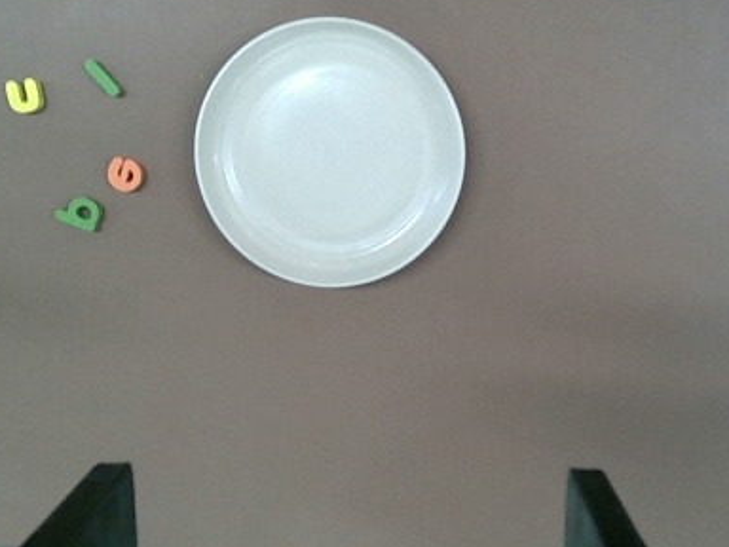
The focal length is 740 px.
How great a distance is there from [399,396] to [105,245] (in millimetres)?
261

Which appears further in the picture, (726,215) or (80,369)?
(80,369)

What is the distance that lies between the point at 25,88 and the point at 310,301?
27.0 centimetres

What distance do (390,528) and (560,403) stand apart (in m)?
0.18

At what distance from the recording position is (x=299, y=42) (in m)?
0.53

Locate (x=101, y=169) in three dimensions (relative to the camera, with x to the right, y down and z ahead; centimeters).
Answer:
(-20.3, -8.1, 57.4)

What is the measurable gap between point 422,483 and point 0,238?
38.9cm

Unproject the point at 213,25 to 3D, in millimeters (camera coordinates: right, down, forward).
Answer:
(-113, -186, 545)

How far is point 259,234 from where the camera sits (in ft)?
1.86

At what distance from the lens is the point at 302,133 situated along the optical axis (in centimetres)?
55.3

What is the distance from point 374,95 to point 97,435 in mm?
358

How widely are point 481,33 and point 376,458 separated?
1.140 feet

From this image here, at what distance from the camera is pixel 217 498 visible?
0.63 metres

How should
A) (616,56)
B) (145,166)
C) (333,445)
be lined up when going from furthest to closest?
(333,445) > (145,166) > (616,56)

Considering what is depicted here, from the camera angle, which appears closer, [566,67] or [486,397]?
[566,67]

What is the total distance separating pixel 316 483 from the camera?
620mm

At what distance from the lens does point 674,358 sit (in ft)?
1.90

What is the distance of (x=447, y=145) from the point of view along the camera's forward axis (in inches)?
21.15

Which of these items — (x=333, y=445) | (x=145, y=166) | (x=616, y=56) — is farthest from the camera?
(x=333, y=445)

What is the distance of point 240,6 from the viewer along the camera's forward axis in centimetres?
54.0

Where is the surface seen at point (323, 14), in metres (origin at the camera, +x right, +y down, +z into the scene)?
(-0.030, -0.194, 0.538)

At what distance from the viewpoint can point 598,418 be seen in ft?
1.94
